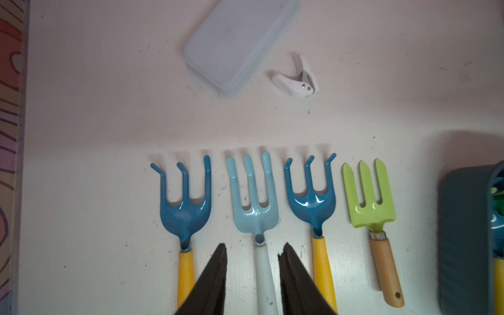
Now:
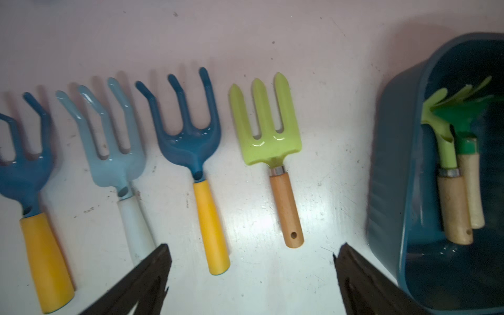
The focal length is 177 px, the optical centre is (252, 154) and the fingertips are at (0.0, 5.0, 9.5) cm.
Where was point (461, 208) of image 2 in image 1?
out of view
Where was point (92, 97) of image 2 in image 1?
[246, 163]
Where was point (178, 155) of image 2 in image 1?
[302, 213]
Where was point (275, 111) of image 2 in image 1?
[375, 186]
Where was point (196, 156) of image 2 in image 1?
[314, 215]
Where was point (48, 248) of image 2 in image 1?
[192, 281]
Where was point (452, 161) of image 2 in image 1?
out of view
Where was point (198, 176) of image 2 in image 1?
[318, 232]
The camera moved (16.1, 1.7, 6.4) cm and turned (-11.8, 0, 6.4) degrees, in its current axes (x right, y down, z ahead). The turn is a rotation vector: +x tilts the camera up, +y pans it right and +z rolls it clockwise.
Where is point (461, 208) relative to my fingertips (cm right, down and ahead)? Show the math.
Match in image 1: out of view, so can't triangulate
Depth: about 20.3 cm
Right of the camera: about 24.1 cm
Down from the camera: about 5.8 cm
From the fingertips = (right, down, depth) - fingertips = (24.1, 5.8, 20.3) - (0.0, 5.0, 9.5) = (24.1, 0.8, 10.8) cm
Between the fingers? no
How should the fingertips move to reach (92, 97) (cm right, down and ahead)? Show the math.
Match in image 1: (246, 163)
Lens distortion: small
Without the rotation = (246, 163) rotated by (11.8, 0, -6.4) degrees = (245, 127)
Disparity in x = 245 - 92 = 153 px
Pixels from centre = 245 - 252 = -7 px
Depth = (focal length * move right - pixels from centre * move ahead) / disparity = (177 * 16.1 - (-7) * 6.4) / 153 = (2849.7 - (-44.8)) / 153 = 2894.5 / 153 = 18.9 cm
Right of the camera: about -17.2 cm
Down from the camera: about -5.7 cm
From the fingertips = (right, down, depth) - fingertips = (-17.2, -5.7, 18.9) - (0.0, 5.0, 9.5) = (-17.2, -10.7, 9.4) cm
Between the fingers? no
